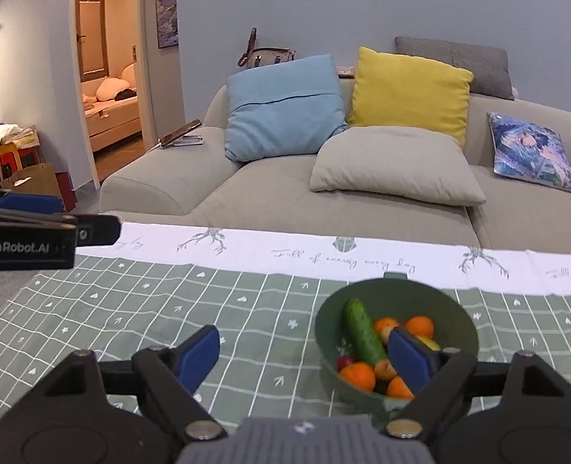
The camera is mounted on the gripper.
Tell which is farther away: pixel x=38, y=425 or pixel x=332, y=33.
Pixel x=332, y=33.
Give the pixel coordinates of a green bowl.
x=457, y=311
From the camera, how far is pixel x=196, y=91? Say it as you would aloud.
One hundred sixty centimetres.
